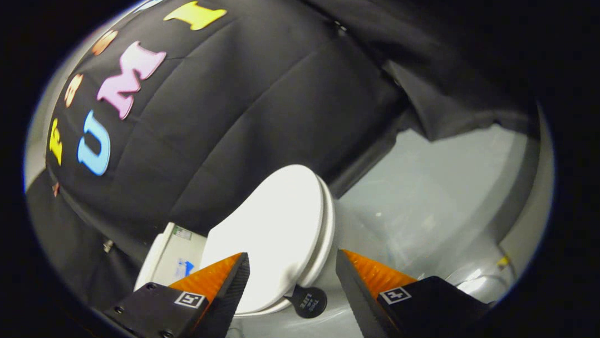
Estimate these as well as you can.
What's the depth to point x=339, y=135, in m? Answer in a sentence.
Relative to the camera, point x=339, y=135 sits at a depth of 0.731 metres.
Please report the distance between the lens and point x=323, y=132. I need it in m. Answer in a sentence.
Point x=323, y=132 has a depth from the camera of 0.713 metres.
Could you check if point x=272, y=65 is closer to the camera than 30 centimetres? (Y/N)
N
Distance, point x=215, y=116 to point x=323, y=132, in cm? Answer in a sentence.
As the crow flies, point x=215, y=116 to point x=323, y=132 is 42.4 centimetres.
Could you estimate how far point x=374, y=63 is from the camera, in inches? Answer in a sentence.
Looking through the camera, point x=374, y=63 is about 24.9 inches away.
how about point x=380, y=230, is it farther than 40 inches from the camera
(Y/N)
N
